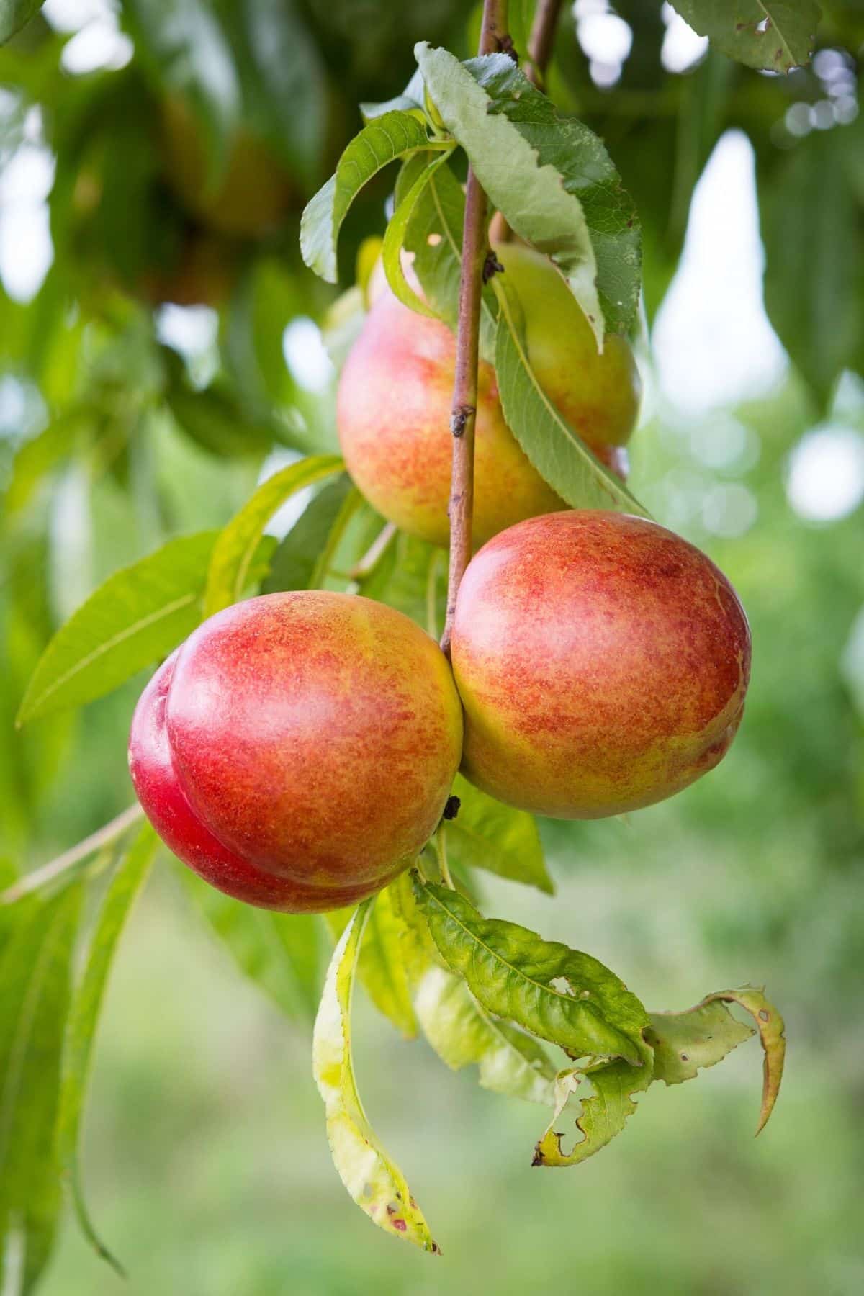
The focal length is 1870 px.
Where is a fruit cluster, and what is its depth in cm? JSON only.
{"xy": [523, 675], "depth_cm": 35.9}
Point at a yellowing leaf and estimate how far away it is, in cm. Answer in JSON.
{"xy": [348, 1111], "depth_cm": 35.6}
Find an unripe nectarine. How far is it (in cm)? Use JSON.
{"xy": [298, 749], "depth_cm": 34.8}
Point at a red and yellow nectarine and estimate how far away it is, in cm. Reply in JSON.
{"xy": [423, 399], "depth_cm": 43.3}
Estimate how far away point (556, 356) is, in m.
0.432
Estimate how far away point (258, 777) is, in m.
0.349
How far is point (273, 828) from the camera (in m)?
0.350
